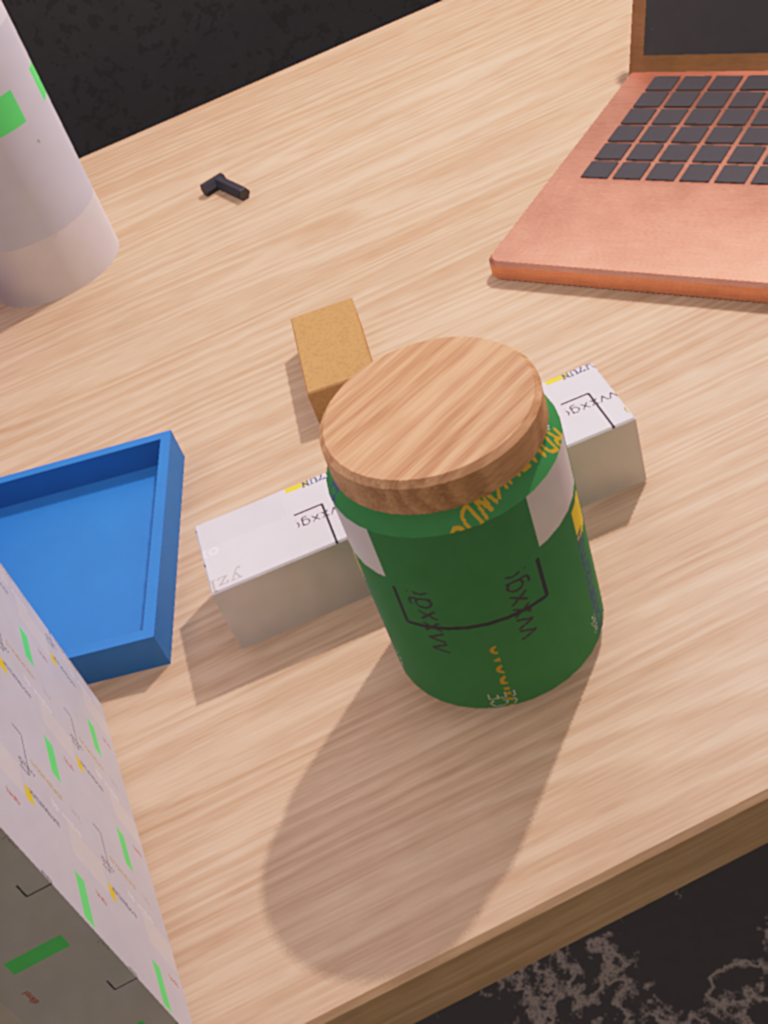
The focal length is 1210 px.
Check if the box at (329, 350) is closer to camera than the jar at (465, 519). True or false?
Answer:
false
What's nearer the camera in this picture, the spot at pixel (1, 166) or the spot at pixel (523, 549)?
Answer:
the spot at pixel (523, 549)
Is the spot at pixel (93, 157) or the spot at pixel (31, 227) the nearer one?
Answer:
the spot at pixel (31, 227)
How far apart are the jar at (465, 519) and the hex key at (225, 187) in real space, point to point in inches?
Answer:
19.3 inches
